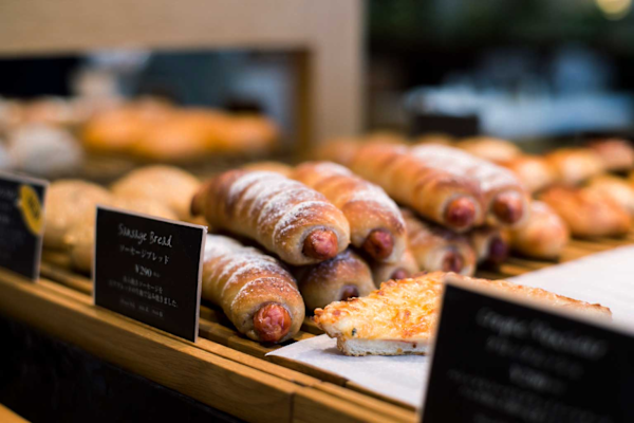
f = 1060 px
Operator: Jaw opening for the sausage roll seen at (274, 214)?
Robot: 47 mm
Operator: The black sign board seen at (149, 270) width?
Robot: 83 mm
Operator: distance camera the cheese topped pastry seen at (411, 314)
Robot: 639 mm
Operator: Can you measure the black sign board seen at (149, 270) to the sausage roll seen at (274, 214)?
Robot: 88 mm
